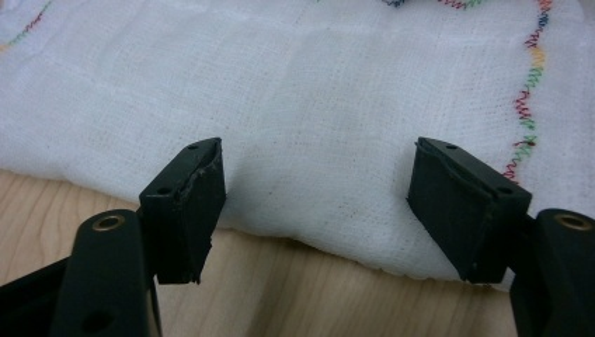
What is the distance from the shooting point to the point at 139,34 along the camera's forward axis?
140mm

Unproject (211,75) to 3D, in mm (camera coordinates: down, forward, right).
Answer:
(-39, 127, -36)

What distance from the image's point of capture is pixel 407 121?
0.327 feet

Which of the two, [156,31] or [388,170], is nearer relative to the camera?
[388,170]

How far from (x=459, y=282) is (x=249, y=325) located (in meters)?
0.069

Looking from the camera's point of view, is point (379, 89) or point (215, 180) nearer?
point (215, 180)

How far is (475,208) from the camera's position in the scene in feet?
0.227

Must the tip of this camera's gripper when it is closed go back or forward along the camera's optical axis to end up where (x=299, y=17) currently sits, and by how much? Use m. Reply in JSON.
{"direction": "forward", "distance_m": 0.026}

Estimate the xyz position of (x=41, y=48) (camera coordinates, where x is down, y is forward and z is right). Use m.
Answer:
(-0.059, 0.147, -0.125)

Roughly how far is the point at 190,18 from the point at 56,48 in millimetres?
67

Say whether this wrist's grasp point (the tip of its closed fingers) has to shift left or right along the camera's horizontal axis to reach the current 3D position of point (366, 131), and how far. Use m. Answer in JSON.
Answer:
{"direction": "right", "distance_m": 0.018}

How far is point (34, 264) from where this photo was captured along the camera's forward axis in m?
0.113

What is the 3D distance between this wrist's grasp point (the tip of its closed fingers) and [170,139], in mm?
53

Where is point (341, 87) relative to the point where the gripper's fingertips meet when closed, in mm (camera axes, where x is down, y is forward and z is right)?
(-27, 10, 12)

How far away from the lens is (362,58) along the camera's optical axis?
0.401 ft

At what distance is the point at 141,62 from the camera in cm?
13.4

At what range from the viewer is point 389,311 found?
96 mm

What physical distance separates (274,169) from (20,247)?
105 millimetres

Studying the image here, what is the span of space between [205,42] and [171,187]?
88 millimetres

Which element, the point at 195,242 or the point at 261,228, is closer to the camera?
the point at 195,242

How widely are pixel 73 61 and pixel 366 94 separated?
135mm

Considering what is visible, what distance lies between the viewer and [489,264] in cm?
7.1

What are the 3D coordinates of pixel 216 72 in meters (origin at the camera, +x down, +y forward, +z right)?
(-0.040, 0.127, -0.034)

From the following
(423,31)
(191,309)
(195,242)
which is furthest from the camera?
(423,31)

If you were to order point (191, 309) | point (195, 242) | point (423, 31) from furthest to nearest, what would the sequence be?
point (423, 31) → point (191, 309) → point (195, 242)

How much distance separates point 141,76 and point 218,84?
36 millimetres

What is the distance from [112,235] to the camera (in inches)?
2.44
